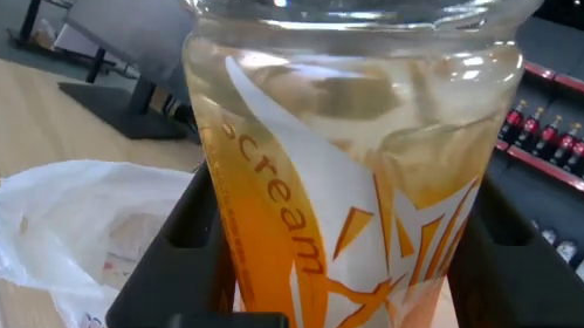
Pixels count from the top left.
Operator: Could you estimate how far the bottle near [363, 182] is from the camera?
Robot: About 6.5 centimeters.
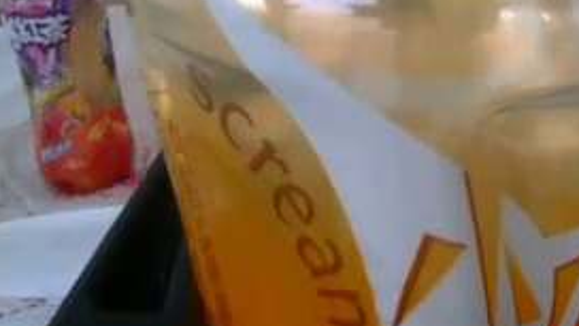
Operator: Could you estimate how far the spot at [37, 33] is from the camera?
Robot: About 42.6 centimeters.
